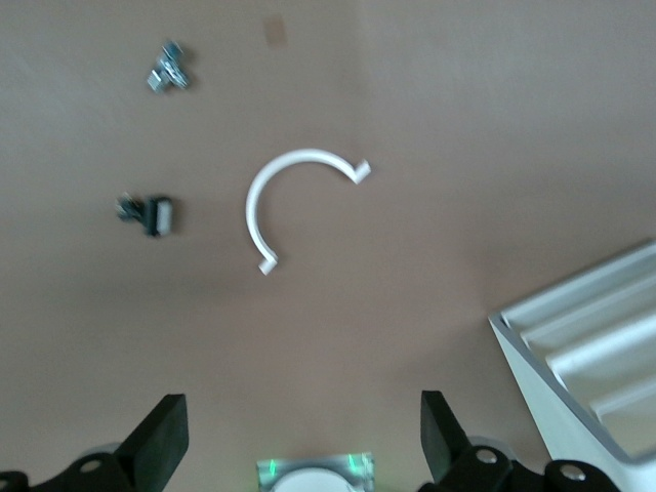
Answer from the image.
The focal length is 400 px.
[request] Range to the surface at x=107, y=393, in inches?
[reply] Approximately 23.8 in.
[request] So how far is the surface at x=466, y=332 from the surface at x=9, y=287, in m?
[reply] Approximately 0.657 m.
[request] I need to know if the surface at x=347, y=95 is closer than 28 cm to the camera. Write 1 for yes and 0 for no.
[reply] 0
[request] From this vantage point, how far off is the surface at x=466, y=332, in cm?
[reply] Approximately 59.7 cm.
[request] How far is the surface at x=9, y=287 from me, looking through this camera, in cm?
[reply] Approximately 54.7 cm.
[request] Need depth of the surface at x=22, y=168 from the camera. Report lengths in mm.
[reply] Approximately 501 mm.
